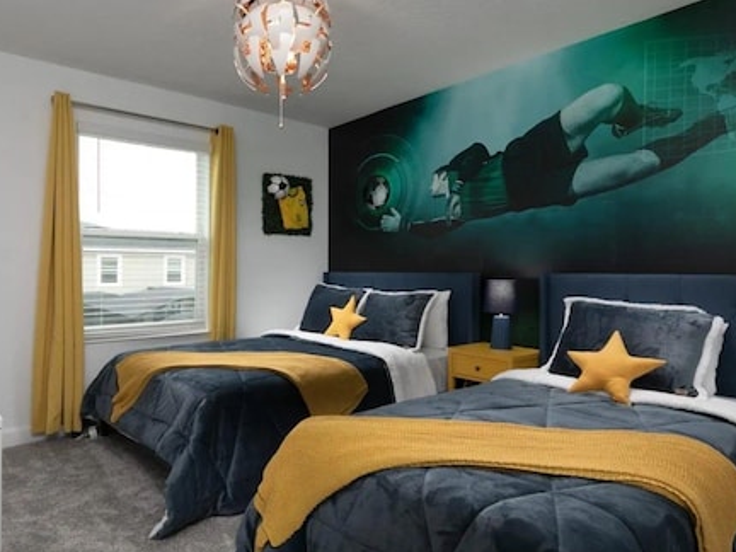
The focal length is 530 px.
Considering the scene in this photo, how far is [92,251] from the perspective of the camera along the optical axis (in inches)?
142

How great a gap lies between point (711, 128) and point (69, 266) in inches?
148

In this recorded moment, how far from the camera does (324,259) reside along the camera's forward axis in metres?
5.02

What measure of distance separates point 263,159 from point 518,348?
8.44ft

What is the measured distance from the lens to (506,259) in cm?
374

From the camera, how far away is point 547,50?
3.39 m

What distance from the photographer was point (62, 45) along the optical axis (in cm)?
304

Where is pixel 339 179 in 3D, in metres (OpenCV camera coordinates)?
(-0.27, -0.89, 4.91)

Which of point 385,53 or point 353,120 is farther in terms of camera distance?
point 353,120

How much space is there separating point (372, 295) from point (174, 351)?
4.77 feet

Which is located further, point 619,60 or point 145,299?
point 145,299

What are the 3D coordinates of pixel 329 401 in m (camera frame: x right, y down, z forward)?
(-0.21, 0.67, 2.86)

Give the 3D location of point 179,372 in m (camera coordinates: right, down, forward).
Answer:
(-1.02, 0.52, 2.81)

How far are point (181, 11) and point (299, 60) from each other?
3.39 ft

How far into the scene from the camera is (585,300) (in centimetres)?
298

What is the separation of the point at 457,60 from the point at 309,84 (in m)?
1.50

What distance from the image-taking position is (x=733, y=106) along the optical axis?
2800 millimetres

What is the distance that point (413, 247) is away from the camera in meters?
4.30

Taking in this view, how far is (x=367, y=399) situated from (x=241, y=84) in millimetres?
2433

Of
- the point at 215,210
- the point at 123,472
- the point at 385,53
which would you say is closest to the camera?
the point at 123,472

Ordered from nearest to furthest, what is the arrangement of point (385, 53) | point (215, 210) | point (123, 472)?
point (123, 472) → point (385, 53) → point (215, 210)

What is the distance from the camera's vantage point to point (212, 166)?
411 centimetres
